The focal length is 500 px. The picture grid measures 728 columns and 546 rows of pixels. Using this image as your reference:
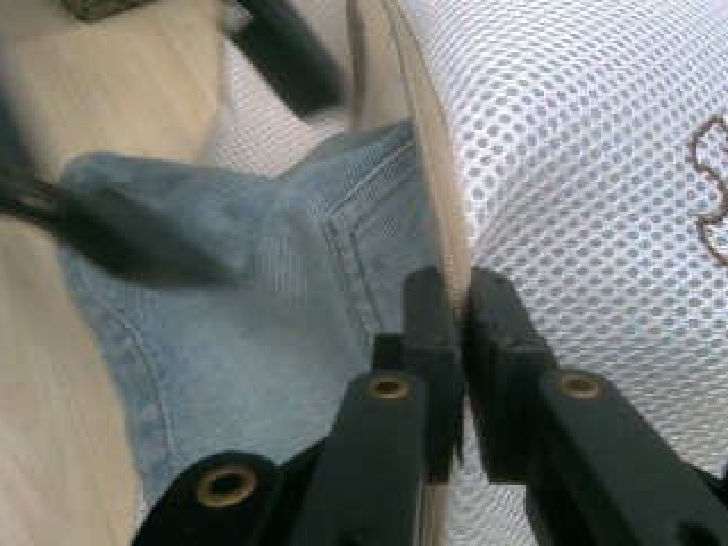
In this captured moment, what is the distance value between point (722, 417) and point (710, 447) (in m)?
0.012

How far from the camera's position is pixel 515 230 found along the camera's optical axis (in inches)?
4.45

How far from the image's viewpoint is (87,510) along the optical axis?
19.2cm

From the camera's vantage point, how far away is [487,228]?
10.9 cm

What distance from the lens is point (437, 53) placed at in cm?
13.0

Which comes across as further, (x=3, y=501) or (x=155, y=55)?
(x=155, y=55)

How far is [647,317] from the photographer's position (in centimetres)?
11.2

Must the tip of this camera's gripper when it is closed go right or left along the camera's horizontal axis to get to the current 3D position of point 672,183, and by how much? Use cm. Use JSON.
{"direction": "right", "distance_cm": 5.9}

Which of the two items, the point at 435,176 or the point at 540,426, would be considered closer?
the point at 540,426

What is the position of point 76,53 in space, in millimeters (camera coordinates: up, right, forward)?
(114, -149, 269)

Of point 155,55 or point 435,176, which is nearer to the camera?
point 435,176

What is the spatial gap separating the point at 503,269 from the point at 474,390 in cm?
3.9

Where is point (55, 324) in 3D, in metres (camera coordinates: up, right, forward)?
(-0.021, -0.127, 0.216)

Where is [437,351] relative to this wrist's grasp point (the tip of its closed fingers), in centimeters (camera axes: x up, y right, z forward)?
(-0.6, -0.7, -3.6)

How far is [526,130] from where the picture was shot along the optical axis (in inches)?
4.35

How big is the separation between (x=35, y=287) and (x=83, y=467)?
0.259 ft

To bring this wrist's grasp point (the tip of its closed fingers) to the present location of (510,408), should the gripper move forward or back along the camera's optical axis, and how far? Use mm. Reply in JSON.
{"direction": "back", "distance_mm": 37}

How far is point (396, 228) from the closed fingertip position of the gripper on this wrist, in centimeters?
3.4

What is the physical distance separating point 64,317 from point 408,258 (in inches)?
6.34

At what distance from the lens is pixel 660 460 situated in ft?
0.174

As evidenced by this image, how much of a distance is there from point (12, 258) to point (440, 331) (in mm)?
219

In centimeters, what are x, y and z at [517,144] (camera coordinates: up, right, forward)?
(2.9, 3.5, 11.0)

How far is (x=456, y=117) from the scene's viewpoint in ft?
0.370

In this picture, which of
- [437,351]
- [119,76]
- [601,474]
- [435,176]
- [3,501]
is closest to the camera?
[601,474]

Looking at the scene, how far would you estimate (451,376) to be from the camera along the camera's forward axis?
0.247ft

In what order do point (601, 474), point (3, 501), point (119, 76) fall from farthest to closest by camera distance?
point (119, 76)
point (3, 501)
point (601, 474)
